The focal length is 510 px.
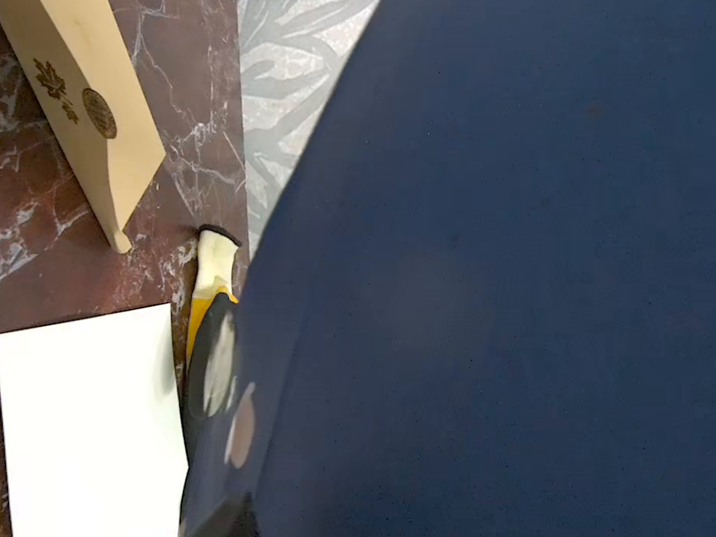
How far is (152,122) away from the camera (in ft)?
1.44

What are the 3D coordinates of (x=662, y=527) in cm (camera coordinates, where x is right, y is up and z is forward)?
(3.6, -2.8, 5.7)

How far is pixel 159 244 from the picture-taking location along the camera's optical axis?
0.45 metres

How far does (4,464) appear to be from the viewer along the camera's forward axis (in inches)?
11.35

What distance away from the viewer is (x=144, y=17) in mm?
436

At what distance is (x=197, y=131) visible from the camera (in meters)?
0.54

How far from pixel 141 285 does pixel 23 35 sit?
0.19 metres

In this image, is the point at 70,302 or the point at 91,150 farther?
the point at 70,302

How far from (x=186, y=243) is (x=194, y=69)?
16.7 cm

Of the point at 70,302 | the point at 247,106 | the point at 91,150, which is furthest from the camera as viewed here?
the point at 247,106

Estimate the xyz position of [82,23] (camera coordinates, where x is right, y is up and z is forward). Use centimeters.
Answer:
(-17.2, 14.8, 35.2)

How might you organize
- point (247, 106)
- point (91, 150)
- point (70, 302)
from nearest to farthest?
point (91, 150) → point (70, 302) → point (247, 106)

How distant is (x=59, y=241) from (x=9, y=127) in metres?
0.07

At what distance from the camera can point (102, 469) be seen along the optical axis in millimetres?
359

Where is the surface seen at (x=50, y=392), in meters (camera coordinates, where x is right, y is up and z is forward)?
(-0.162, -0.061, 0.317)

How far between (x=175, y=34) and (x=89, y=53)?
15.1 centimetres

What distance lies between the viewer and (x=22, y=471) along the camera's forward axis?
294 mm

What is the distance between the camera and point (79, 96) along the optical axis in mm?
284

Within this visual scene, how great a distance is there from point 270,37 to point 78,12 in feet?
1.48

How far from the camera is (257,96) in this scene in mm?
772

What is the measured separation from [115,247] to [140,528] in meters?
0.18
